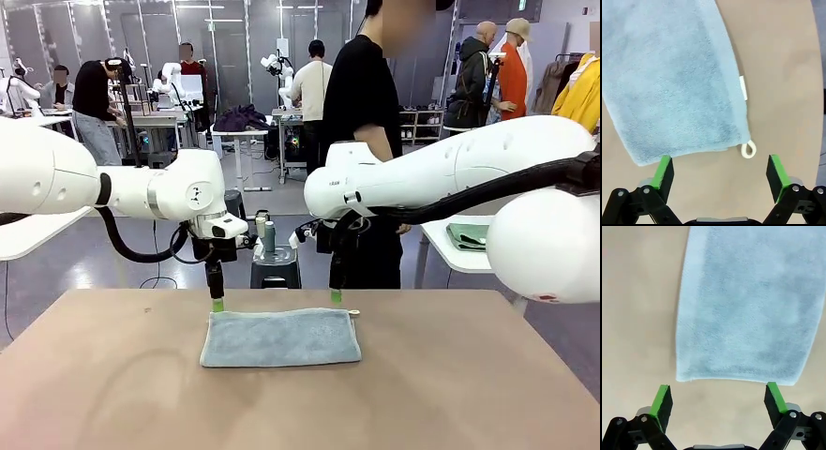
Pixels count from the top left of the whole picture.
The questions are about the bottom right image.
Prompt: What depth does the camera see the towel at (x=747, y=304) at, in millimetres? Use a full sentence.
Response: The camera is separated from the towel at (x=747, y=304) by 192 millimetres.

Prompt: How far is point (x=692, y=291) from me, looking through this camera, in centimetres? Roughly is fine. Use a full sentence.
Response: From the viewpoint of this photo, point (x=692, y=291) is 18 centimetres away.

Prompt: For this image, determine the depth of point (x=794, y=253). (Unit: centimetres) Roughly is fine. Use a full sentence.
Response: Point (x=794, y=253) is at a depth of 17 centimetres.

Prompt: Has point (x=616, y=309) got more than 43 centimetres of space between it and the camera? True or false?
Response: false

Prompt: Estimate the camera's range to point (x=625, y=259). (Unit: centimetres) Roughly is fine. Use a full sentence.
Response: Point (x=625, y=259) sits 16 centimetres from the camera.

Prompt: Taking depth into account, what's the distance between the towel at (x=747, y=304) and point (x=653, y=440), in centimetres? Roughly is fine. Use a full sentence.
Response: The estimated distance from point (x=653, y=440) to the towel at (x=747, y=304) is 17 centimetres.

